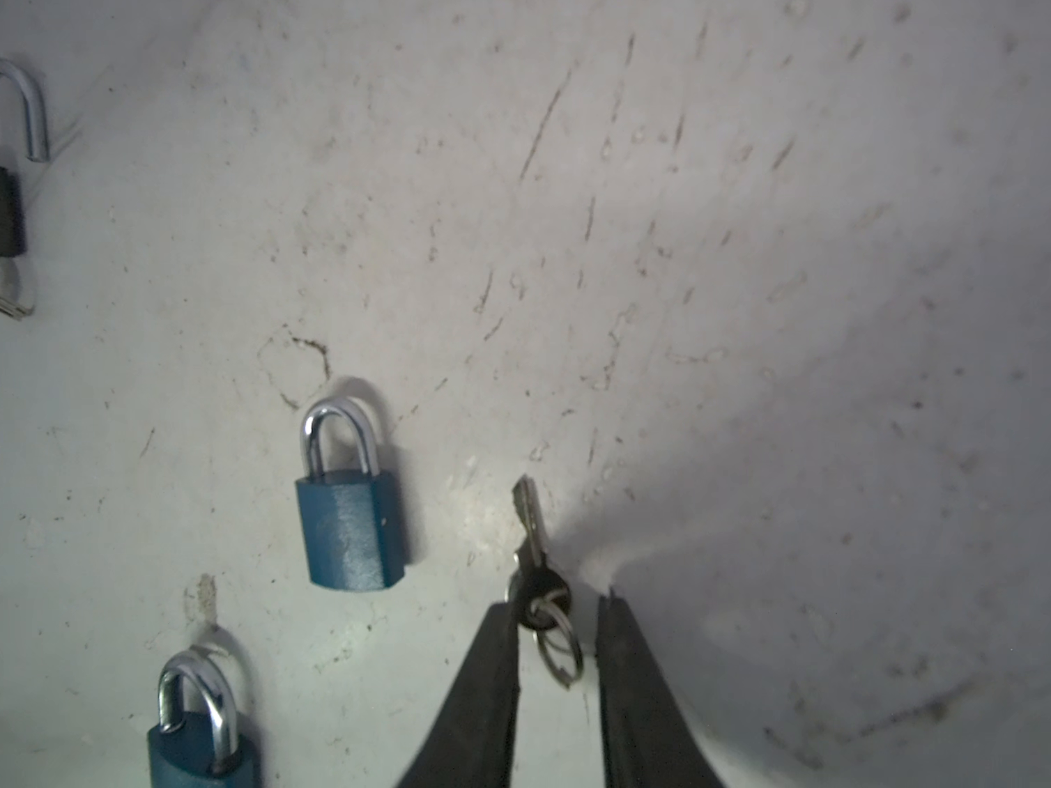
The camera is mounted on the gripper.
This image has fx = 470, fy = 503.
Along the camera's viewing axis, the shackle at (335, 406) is 111 millimeters out.
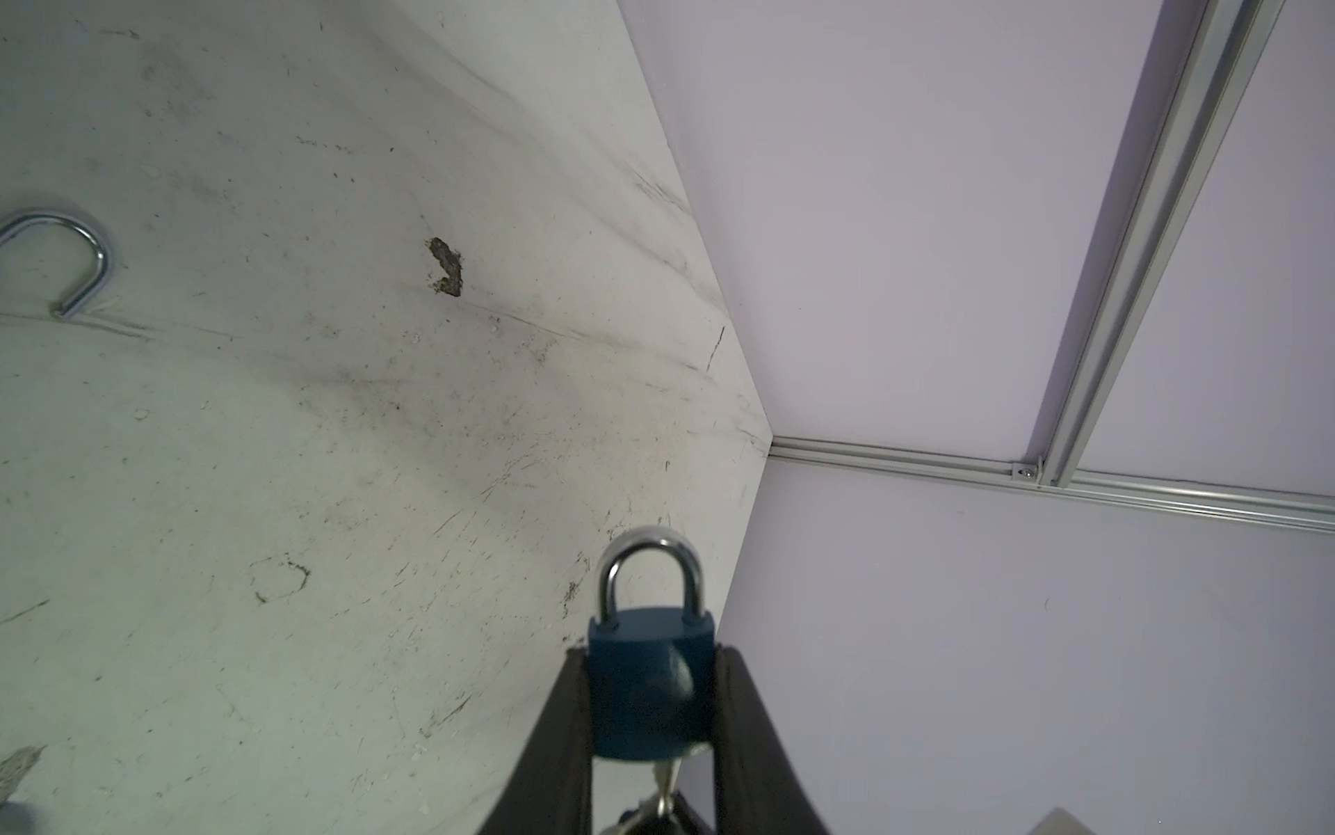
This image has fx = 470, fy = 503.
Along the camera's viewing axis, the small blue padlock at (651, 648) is 85 millimeters out.
